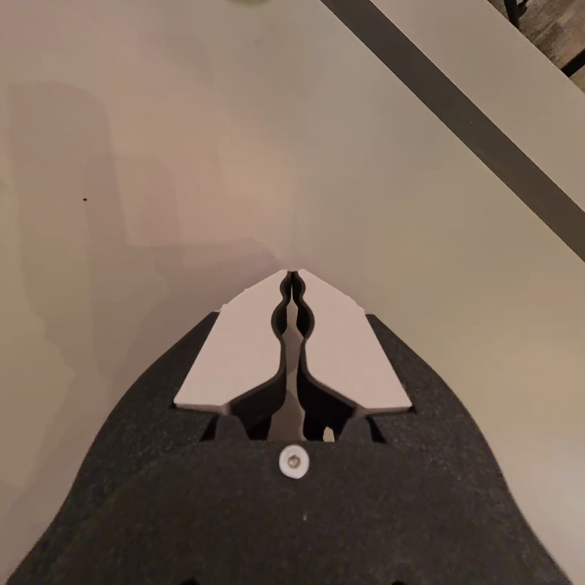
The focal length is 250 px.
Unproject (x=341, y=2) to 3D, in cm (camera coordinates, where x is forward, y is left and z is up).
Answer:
(22.7, -4.5, 26.8)

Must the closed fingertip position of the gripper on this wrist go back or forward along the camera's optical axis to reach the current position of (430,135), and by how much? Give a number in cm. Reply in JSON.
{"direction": "forward", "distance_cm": 7.2}

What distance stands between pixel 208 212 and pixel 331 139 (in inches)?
4.50

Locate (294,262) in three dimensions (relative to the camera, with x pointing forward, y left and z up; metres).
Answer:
(0.166, -0.002, 0.020)

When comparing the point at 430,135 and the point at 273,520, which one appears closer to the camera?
the point at 273,520

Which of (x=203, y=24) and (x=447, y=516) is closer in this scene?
(x=447, y=516)

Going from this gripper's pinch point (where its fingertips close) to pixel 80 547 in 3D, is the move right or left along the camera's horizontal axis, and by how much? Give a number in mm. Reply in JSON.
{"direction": "left", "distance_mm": 34}

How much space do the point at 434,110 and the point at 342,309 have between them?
9.39 inches

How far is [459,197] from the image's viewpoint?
0.21 m

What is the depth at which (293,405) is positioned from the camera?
0.481ft

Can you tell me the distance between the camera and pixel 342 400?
6.5 cm

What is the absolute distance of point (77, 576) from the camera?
36 mm

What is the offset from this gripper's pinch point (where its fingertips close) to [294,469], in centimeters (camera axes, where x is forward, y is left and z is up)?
(-9.1, 0.0, -4.8)

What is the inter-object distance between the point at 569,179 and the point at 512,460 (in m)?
0.26

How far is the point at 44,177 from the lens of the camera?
0.15 m

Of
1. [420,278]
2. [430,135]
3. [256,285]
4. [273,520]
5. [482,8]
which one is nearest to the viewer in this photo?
[273,520]

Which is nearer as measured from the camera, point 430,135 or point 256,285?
point 256,285

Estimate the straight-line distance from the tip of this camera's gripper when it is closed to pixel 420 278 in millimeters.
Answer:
102

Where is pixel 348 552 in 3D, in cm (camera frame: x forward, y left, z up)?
(3.9, -0.9, -4.1)

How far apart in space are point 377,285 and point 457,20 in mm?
310

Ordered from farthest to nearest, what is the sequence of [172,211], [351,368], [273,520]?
[172,211]
[351,368]
[273,520]

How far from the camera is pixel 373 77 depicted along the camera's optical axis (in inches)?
8.49

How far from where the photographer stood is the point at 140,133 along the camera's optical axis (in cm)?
16.3

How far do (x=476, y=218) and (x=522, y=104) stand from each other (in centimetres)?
15.5

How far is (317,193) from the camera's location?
0.592ft

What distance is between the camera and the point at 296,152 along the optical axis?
0.605ft

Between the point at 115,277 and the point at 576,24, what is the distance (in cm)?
319.2
